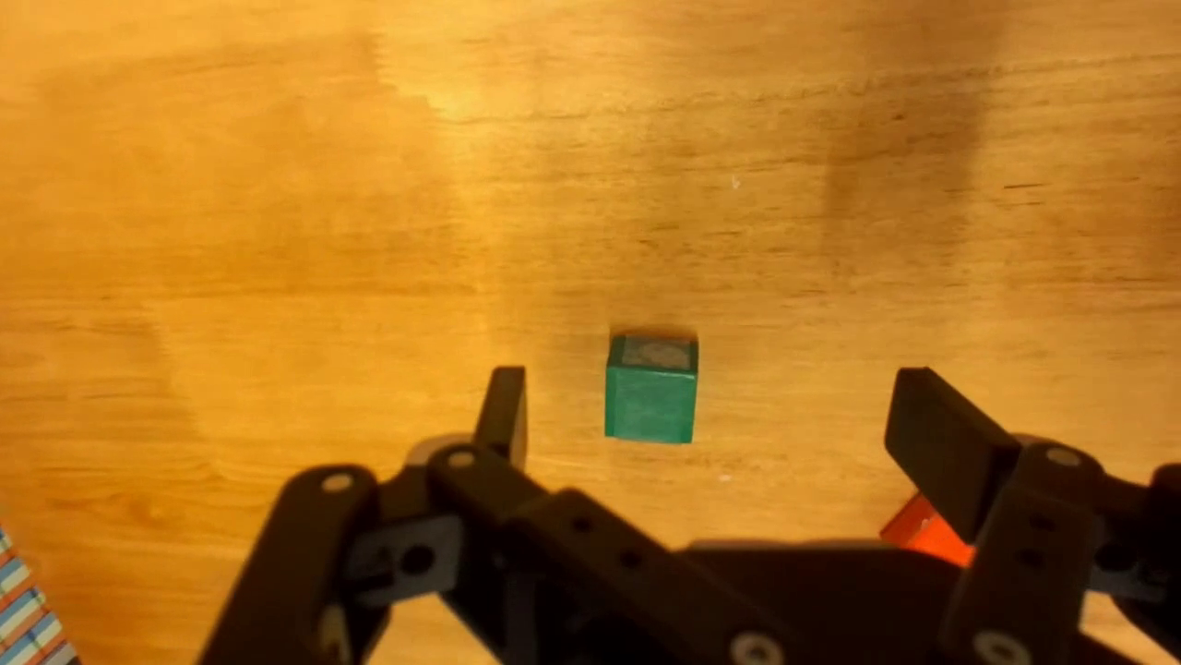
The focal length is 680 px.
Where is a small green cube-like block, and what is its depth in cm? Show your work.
Position in the image: (651, 392)
Endpoints: (648, 441), (653, 333)
Size in the image = √((653 − 648)² + (441 − 333)²) = 108 px
Real size ≈ 4.1 cm
Depth = focal length × real size ÷ size in the image = 680 × 4.1 ÷ 108 = 25.8 cm
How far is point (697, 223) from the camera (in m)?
0.24
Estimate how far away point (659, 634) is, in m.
0.07
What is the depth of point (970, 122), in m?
0.22
